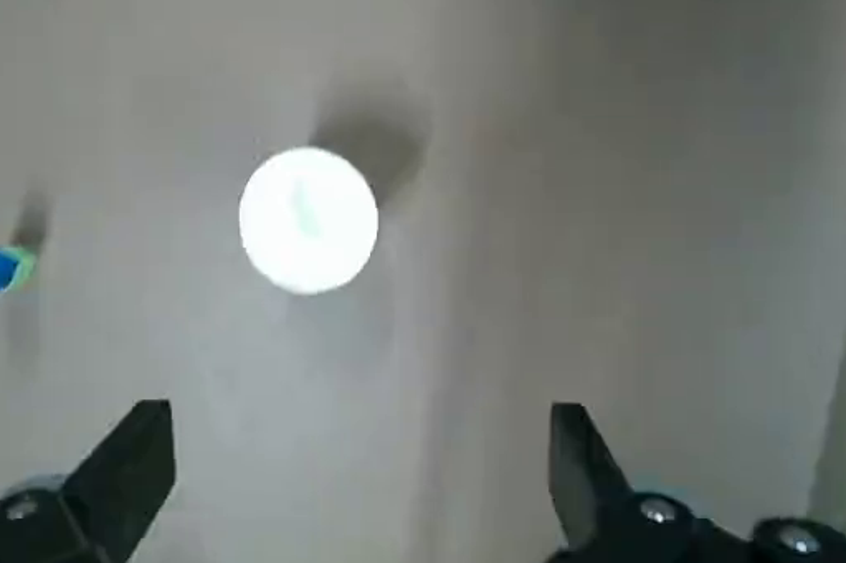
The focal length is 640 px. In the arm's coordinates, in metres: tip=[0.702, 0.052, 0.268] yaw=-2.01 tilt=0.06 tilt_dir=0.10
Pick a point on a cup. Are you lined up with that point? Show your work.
Cup: at (309, 218)
Where the gripper would land: (406, 248)
Offset right in the image ≈ -0.048 m
Offset up in the image ≈ 0.028 m
Image right, in the arm's axes = (cos(yaw), sin(yaw)) = (cos(-2.01), sin(-2.01)) = (-0.425, -0.905)
Image up, in the arm's axes = (-sin(yaw), cos(yaw)) = (0.905, -0.425)
Move = offset right × image right + offset up × image up = -0.048 × (-0.425, -0.905) + 0.028 × (0.905, -0.425) = (0.046, 0.032) m
Goal = tip + move = (0.702, 0.052) + (0.046, 0.032) = (0.748, 0.084) m
Length of the move = √(0.046² + 0.032²) = 0.056 m
Lined up (within 0.02 m)? 0.056 ≥ 0.02, so no
